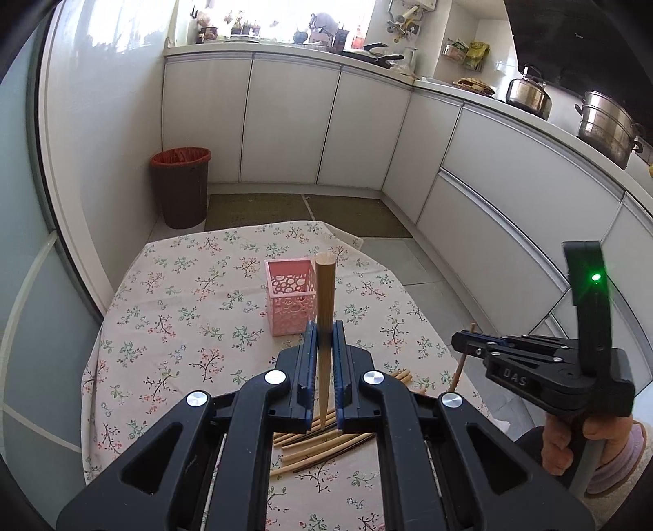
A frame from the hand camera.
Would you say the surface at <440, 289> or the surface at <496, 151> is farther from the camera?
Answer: Looks like the surface at <440, 289>.
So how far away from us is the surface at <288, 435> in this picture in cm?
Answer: Around 27.1 cm.
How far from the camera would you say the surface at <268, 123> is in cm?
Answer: 99.8 cm.
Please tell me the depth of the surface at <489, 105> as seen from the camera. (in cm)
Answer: It's 62.5 cm away.
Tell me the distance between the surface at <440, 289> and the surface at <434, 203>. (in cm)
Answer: About 38.3 cm.
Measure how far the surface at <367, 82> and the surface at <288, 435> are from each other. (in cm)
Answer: The distance is about 132.0 cm.
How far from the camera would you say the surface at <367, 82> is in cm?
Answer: Roughly 95.8 cm.
